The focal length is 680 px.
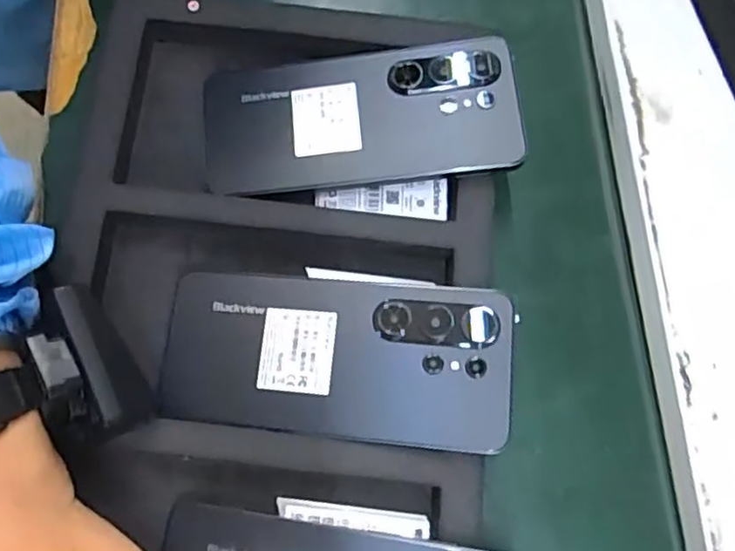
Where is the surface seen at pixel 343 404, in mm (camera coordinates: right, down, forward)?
(-11, 62, 321)

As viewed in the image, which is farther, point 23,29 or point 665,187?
point 23,29

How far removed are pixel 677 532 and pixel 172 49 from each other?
0.37 metres

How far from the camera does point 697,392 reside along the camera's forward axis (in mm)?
349

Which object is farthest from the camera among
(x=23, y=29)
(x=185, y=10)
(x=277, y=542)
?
(x=23, y=29)

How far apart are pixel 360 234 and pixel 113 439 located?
0.16 m

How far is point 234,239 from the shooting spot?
1.161ft

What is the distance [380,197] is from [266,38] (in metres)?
0.11

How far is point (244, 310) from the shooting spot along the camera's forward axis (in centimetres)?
33.8

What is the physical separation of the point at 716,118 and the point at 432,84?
16.6 centimetres

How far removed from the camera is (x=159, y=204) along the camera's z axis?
0.34 meters

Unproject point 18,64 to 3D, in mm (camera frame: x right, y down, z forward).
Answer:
(-345, -209, 649)

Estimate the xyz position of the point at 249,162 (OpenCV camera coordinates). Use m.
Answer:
(-0.064, -0.061, 0.362)

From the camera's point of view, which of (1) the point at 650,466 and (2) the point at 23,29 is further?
(2) the point at 23,29

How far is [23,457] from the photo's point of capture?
26.1cm

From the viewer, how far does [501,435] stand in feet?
1.02

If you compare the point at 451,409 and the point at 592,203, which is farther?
the point at 592,203

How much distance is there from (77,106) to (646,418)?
1.160ft

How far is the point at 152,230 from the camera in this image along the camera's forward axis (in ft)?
1.14

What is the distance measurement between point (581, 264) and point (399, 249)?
0.11 metres

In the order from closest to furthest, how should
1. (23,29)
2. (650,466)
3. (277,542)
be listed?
(277,542), (650,466), (23,29)

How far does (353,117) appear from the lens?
37.0 cm

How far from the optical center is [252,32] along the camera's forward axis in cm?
38.0
